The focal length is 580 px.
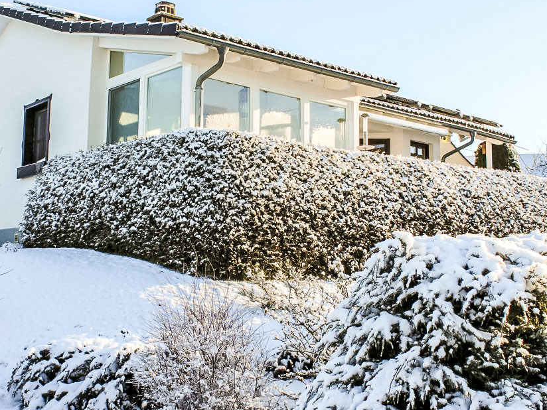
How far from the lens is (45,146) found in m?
13.5

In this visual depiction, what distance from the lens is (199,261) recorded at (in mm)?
8333

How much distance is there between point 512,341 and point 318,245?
6.56 meters

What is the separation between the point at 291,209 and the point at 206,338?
14.9 ft

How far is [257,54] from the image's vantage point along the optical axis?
10877 millimetres

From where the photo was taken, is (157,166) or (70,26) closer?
(157,166)

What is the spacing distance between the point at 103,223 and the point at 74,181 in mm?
1523

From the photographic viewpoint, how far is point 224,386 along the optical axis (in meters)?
4.48

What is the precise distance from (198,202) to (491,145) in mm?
16680

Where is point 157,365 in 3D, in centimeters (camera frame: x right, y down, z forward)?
(-95, 131, 478)

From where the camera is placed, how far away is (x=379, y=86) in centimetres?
1380

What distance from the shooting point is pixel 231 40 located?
10.4 meters

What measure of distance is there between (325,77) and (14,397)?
9658 millimetres

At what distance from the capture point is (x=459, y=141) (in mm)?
20657

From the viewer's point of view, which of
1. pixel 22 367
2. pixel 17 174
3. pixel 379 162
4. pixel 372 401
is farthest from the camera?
pixel 17 174

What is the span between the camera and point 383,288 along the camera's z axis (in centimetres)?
306

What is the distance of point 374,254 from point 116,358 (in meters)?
3.11

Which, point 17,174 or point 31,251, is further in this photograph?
point 17,174

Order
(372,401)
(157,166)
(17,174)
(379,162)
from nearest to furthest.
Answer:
(372,401) → (157,166) → (379,162) → (17,174)

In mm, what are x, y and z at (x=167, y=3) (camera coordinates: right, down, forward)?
(-2462, -4685, 13307)

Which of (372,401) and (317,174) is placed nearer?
(372,401)

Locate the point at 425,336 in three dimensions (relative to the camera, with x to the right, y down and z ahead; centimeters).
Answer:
(72, 62, 280)

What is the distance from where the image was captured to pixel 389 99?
19.5 m
